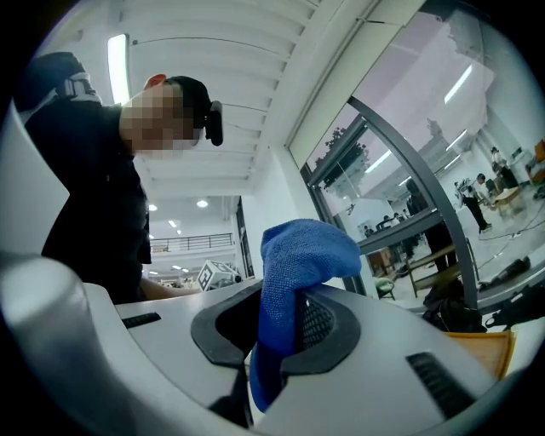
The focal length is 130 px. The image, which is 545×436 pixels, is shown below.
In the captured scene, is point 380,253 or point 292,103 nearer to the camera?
point 292,103

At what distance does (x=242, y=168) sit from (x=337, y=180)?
180.4 cm

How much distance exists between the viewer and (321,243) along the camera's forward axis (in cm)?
9.6

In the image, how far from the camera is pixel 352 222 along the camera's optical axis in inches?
40.51

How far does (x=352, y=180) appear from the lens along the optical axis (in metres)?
0.982

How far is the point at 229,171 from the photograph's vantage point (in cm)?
227.5

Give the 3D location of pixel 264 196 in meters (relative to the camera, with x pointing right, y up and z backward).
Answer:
(-0.217, 0.324, -2.006)

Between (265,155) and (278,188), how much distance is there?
69.8cm

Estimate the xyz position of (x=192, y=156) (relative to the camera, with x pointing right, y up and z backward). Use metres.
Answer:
(-1.371, 0.964, -1.715)

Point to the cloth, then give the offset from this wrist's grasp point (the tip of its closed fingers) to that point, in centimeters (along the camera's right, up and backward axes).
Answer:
[294,255], offset (1.9, 2.5, 1.5)

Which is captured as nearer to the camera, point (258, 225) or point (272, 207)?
point (272, 207)

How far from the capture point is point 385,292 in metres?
1.188

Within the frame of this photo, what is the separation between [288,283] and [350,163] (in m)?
1.185

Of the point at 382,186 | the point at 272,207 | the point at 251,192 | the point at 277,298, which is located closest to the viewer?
the point at 277,298

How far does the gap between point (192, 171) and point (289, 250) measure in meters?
2.581

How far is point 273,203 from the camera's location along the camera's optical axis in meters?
1.686

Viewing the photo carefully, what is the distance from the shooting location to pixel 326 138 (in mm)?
1079

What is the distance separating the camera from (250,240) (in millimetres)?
3123
